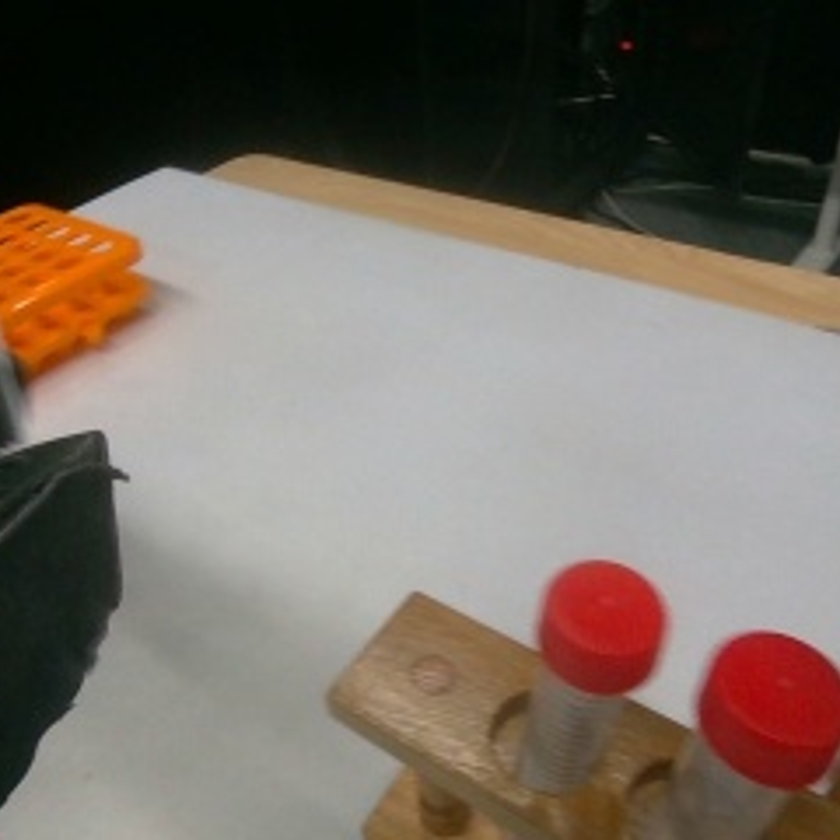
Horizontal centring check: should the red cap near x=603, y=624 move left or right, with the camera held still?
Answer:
left
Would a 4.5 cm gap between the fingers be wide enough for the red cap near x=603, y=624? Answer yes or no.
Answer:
Yes
